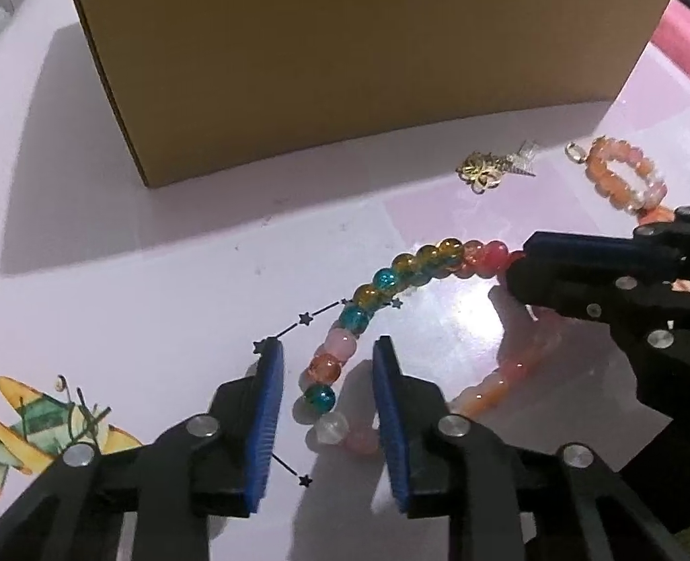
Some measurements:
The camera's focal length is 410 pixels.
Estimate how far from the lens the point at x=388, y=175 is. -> ~170 millimeters
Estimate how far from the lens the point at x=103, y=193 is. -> ~153 millimeters
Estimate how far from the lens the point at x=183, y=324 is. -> ~131 millimeters
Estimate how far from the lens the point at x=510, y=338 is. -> ~138 millimeters
